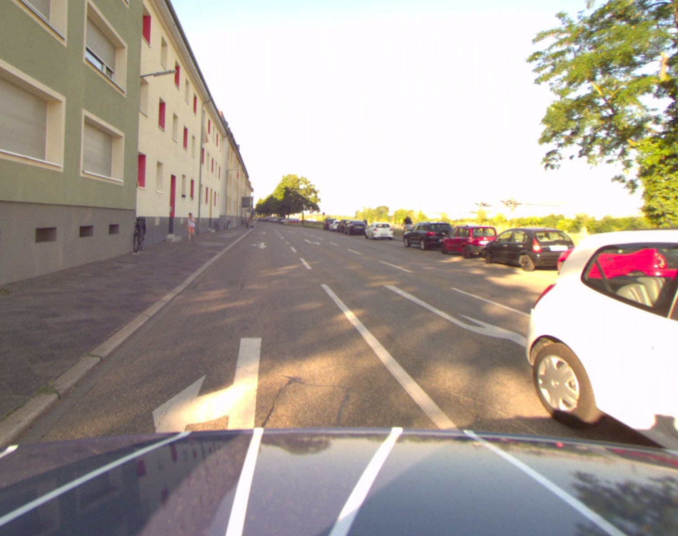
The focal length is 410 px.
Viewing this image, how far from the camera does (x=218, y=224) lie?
128ft

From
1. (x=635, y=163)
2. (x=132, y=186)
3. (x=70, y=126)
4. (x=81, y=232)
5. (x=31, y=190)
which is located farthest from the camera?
(x=635, y=163)

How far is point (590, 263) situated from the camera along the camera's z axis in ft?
11.3

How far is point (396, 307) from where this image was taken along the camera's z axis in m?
8.04

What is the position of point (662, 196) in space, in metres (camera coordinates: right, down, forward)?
(11.46, -2.75, 17.51)

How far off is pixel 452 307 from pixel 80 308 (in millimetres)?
6871

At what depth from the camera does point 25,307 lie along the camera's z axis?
602 cm

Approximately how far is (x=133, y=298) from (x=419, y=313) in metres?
5.39

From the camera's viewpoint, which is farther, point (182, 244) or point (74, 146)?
point (182, 244)

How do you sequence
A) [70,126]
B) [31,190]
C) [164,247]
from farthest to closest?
[164,247] > [70,126] > [31,190]

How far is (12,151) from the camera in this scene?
681 centimetres

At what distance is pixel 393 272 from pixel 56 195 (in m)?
9.56

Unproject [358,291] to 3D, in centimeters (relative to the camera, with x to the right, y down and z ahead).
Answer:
(32, 51, 952)

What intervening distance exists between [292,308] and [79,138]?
6.91 meters

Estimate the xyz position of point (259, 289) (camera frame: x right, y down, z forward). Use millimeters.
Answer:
(-1918, 486, 9397)

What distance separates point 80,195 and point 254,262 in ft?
21.1

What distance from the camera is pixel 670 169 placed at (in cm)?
1757

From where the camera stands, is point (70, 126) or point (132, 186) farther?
point (132, 186)

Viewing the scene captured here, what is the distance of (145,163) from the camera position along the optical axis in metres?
15.3

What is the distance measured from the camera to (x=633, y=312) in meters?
3.34

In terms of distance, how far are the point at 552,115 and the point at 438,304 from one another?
1208cm

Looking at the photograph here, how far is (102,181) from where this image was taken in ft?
33.9

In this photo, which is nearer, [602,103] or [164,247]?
[164,247]
